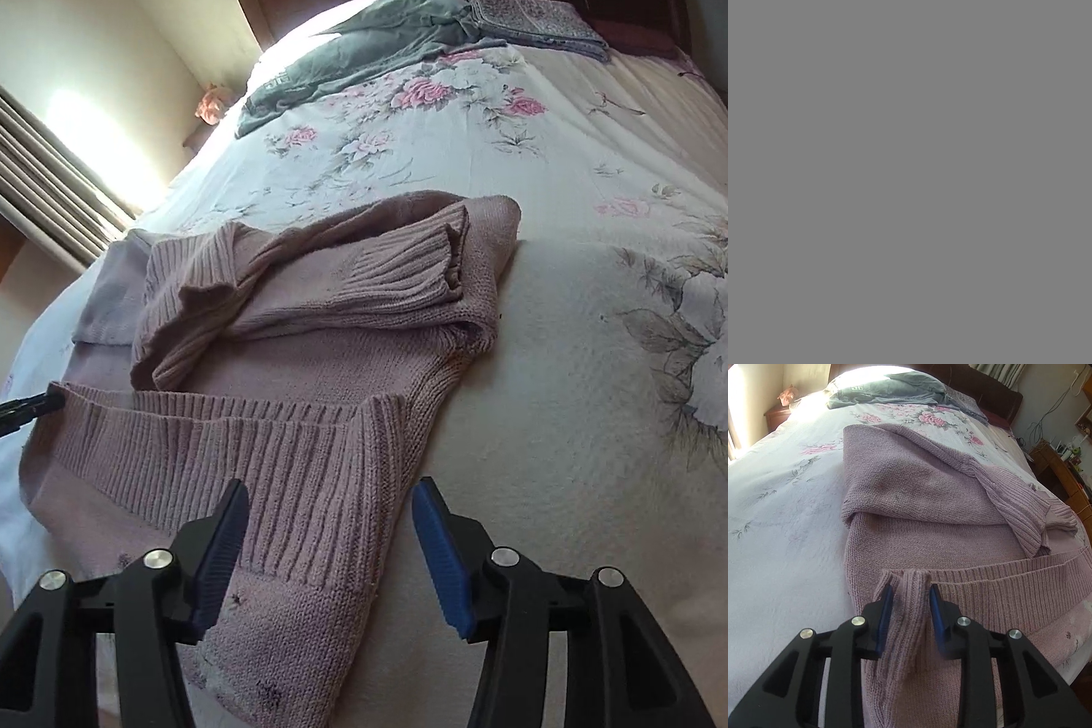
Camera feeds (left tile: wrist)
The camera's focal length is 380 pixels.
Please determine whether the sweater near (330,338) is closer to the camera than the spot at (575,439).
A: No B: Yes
A
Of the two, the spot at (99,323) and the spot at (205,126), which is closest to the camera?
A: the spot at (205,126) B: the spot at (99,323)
B
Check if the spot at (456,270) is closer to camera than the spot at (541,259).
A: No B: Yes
B
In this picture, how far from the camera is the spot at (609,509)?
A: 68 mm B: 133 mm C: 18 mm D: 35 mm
B
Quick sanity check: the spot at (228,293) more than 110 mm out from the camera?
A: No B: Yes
B
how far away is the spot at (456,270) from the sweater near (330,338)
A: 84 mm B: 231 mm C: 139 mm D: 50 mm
A
